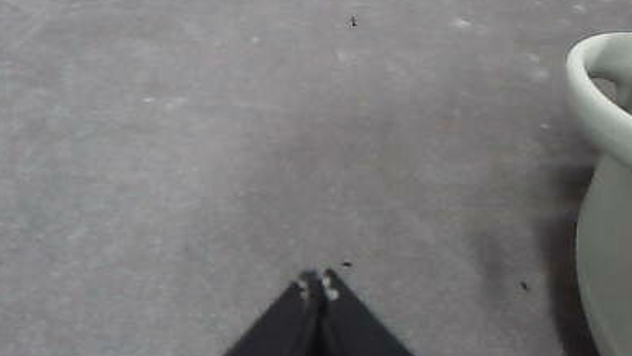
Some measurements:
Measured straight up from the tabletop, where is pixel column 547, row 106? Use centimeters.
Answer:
approximately 0.0 centimetres
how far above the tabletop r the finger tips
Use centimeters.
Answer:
approximately 11.5 centimetres
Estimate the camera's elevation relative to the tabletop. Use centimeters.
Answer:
approximately 21.2 centimetres
